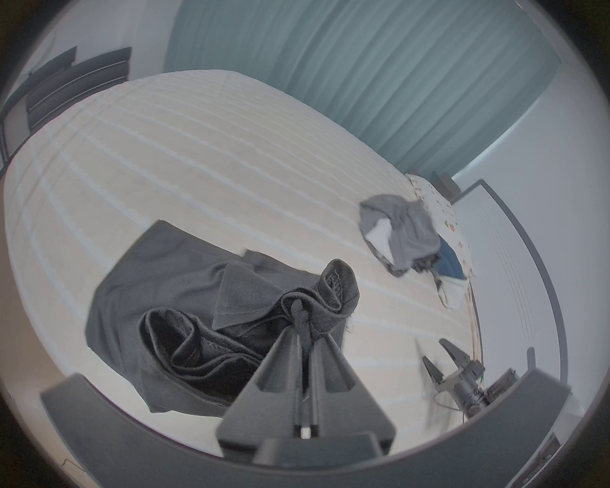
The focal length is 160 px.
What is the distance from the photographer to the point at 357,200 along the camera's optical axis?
482 millimetres

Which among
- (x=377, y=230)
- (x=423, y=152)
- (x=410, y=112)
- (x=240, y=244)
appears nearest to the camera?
(x=240, y=244)

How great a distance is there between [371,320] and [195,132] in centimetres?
58.6

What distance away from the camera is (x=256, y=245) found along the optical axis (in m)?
0.26

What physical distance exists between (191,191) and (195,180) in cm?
2.8

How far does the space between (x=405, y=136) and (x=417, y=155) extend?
21.7cm

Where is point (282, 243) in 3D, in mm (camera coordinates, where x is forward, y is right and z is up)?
(283, -37, -1)

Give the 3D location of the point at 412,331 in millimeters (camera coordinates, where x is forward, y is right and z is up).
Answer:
(326, 264, -213)

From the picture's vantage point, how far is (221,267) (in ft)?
0.62

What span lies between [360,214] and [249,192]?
30.0cm

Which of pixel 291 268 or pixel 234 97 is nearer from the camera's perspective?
pixel 291 268

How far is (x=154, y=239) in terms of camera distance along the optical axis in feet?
0.56

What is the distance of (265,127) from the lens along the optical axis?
470 mm

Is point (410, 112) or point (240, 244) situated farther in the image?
point (410, 112)

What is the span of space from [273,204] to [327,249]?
139 millimetres

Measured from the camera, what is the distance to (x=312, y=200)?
1.240 feet

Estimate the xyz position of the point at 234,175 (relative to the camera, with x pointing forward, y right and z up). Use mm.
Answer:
(307, -142, 138)

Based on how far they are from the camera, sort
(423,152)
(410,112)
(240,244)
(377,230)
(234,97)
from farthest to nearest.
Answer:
(423,152) > (410,112) > (234,97) > (377,230) > (240,244)

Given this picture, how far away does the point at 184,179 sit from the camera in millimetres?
250

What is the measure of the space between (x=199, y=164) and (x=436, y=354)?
74.8 cm

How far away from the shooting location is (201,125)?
33.9 cm

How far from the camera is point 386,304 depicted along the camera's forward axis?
327 mm
